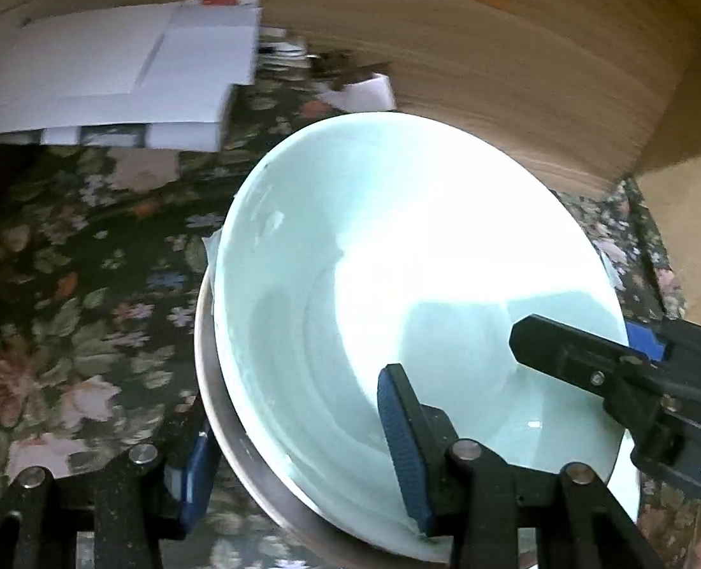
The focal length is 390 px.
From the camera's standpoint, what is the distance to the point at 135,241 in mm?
252

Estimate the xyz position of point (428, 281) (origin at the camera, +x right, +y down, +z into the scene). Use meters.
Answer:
(0.032, -0.001, 0.156)

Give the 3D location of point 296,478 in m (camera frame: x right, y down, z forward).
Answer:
(-0.010, 0.039, 0.071)

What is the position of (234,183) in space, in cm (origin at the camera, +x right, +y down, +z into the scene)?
(-9.2, -8.1, 29.6)

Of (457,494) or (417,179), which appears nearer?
(457,494)

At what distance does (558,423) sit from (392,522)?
0.09 m

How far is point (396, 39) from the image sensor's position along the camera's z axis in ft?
1.11

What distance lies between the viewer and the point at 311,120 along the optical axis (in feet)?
0.90

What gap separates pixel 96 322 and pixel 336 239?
6.74 inches

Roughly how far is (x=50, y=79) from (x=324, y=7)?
25.6cm

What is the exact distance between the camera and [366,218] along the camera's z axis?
0.488 ft

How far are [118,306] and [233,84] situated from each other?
0.15 m

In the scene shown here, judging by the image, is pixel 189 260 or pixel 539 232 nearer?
pixel 539 232

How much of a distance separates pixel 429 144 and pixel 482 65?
310 millimetres

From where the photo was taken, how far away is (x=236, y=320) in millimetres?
89

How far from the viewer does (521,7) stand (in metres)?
0.31

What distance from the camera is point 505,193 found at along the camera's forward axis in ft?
0.50

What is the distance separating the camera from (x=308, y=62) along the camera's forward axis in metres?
0.26

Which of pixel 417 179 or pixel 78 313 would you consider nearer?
pixel 417 179

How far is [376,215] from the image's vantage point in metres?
0.15

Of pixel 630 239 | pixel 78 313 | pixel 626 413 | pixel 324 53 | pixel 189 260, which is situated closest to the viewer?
pixel 626 413

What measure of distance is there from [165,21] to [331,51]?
0.575 ft

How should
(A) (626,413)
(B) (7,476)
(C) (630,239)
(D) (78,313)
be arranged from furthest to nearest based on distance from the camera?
(C) (630,239)
(D) (78,313)
(B) (7,476)
(A) (626,413)
